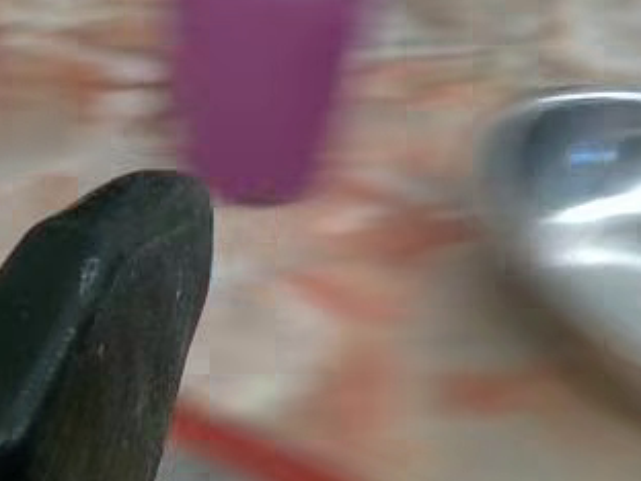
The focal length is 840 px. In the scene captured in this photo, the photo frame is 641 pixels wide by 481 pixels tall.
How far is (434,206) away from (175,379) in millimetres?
218

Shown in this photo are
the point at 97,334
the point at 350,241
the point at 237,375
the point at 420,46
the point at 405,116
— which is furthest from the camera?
the point at 420,46

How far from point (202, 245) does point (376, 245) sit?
0.184m

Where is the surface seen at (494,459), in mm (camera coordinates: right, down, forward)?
(44, 55, 215)

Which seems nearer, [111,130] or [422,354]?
[422,354]

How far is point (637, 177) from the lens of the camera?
300 millimetres

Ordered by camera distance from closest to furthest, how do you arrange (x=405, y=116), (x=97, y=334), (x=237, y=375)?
(x=97, y=334) < (x=237, y=375) < (x=405, y=116)

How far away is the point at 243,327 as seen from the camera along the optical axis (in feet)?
0.806

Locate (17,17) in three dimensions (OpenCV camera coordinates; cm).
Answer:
(-14.4, -10.7, 40.6)

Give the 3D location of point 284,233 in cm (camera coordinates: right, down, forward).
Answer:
(-1.2, -0.3, 28.6)

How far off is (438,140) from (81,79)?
0.503ft

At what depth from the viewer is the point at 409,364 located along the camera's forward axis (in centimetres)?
24.1

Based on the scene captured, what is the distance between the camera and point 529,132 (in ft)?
0.928

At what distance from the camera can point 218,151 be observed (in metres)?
0.287

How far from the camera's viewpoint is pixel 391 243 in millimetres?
286

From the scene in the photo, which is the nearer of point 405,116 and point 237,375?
point 237,375

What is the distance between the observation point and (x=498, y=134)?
0.897 ft

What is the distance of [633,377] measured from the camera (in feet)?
0.717

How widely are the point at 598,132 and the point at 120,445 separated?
10.09 inches

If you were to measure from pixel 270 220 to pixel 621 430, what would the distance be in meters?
0.131

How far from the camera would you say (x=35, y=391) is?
6.2 cm

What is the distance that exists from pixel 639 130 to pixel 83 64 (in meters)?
0.237

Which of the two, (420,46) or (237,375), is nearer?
(237,375)
